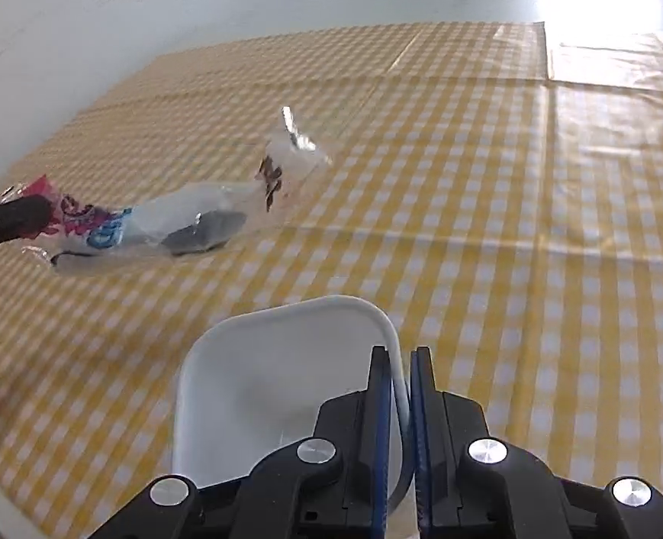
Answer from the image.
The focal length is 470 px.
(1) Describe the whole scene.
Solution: A table is covered with a yellow and white checked cloth that has visible fold creases. A white container sits near the black gripper jaws, which close around its edge. A mostly clear plastic wrapper is on the left, with a dark object reaching in at its end.
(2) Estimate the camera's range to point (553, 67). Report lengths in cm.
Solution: 46.4
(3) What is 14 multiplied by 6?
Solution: 84
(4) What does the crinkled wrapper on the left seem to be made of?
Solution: It seems to be made of thin, clear plastic with some coloured printing.
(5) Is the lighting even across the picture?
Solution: No, there is bright glare at the top right.
